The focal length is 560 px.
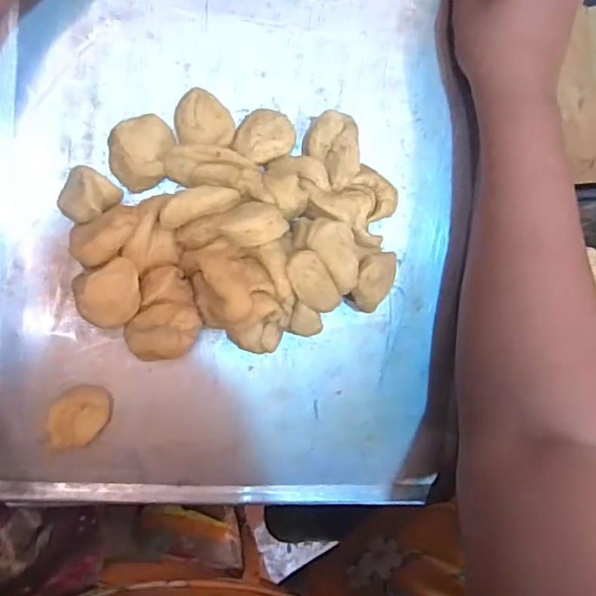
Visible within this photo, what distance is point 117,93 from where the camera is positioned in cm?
34.5

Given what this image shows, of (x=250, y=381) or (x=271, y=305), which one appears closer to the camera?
(x=271, y=305)

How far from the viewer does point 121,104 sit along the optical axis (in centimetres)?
34.7

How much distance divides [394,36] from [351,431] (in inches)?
10.72

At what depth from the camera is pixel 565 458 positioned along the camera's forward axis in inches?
11.47

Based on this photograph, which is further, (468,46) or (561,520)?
(468,46)

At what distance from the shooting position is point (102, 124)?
1.134 feet

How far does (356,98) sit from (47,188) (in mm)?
207

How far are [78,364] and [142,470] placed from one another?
0.081 m

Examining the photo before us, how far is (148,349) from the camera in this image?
348mm

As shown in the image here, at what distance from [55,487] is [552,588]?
0.964 ft

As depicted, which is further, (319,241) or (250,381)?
(250,381)

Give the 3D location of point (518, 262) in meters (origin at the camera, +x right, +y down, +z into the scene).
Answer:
(0.130, -0.021, 0.330)

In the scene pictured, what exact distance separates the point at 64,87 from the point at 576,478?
0.361 metres

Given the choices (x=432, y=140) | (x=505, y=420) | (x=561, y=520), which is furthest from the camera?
(x=432, y=140)

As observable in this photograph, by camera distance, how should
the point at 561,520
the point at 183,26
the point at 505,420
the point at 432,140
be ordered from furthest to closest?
the point at 432,140, the point at 183,26, the point at 505,420, the point at 561,520

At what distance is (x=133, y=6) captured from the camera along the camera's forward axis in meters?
0.339

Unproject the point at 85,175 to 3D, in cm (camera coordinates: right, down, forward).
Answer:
(-12.2, -7.0, 32.0)

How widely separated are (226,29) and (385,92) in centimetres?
11.2

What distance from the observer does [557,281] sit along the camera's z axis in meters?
0.325

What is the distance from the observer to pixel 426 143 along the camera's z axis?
0.388m

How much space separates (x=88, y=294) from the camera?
0.317 meters

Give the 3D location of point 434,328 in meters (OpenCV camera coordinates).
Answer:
(0.098, 0.022, 0.402)
